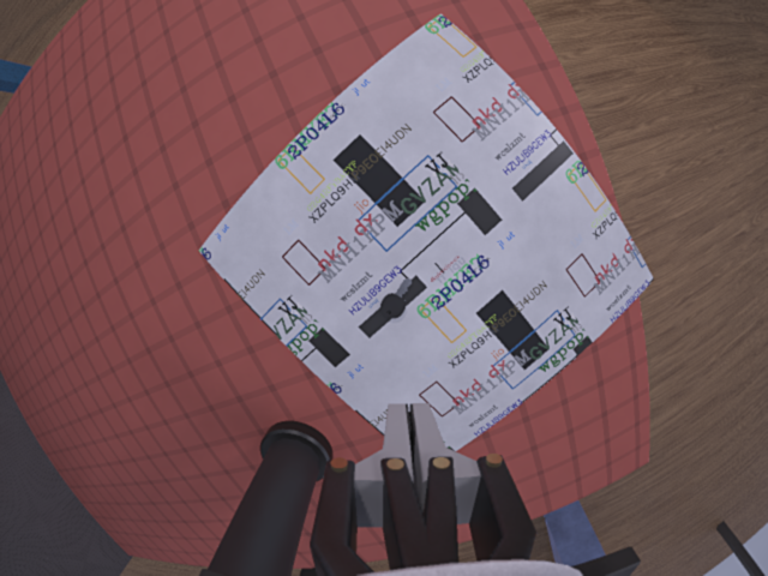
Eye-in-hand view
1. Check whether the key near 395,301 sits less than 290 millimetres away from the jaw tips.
Yes
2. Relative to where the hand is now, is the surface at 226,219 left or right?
left
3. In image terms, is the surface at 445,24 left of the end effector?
No
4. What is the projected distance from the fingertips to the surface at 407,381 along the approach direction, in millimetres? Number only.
216
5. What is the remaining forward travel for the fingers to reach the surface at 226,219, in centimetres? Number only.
22.8
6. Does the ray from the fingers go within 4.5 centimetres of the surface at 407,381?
No
